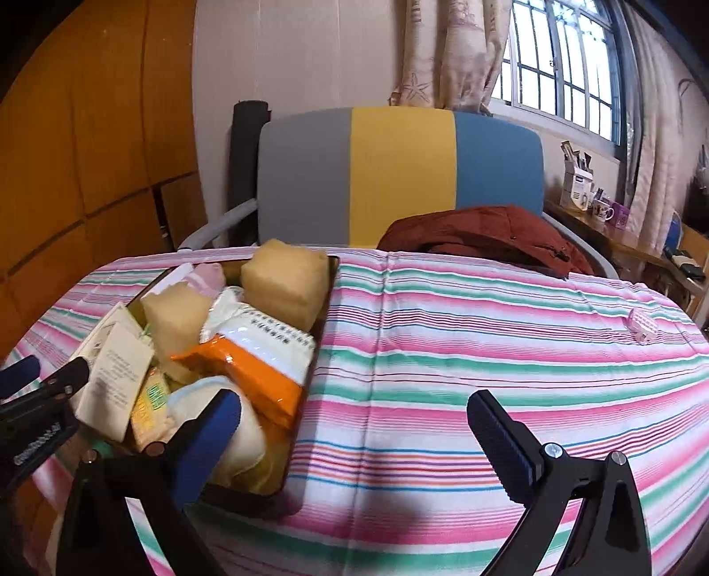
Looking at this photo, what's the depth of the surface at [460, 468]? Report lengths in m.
Depth: 0.16 m.
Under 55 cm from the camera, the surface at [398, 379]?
yes
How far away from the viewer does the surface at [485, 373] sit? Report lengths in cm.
The depth is 24 cm.
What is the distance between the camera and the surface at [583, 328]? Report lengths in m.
Maybe 0.29 m.
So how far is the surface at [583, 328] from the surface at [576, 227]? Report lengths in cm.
Best guess: 89 cm.
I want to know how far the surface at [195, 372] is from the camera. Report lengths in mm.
183 mm or so.
